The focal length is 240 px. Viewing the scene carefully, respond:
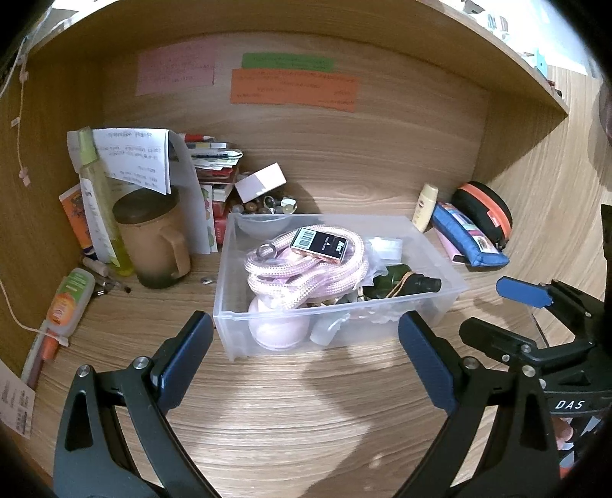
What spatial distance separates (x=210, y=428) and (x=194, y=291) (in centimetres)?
17.2

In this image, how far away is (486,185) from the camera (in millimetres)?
390

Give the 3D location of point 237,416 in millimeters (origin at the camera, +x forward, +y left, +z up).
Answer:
(159, 59, -147)

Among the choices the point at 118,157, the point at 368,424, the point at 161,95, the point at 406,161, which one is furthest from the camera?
the point at 406,161

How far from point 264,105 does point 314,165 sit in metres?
0.14

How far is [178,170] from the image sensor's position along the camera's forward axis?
241 millimetres

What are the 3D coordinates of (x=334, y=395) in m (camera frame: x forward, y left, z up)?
(0.186, -0.026, -0.137)

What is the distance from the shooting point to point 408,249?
324mm

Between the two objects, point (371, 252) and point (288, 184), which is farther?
point (288, 184)

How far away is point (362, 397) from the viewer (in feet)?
0.61

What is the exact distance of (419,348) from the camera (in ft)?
0.28

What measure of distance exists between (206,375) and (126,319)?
13.1cm

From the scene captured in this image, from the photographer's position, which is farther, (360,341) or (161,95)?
(161,95)

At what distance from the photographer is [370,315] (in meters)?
0.20

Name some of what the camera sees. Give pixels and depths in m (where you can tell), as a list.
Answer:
- coiled pink rope (306, 276)
- tube (71, 303)
- yellow spray bottle (103, 215)
- black-and-orange case (486, 211): 0.337 m
- clear plastic bin (230, 307)
- blue pouch (467, 238): 0.339 m

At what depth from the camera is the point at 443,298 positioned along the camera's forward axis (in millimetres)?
211

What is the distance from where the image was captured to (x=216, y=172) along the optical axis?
0.898 ft

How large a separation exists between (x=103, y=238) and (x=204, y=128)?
234 mm
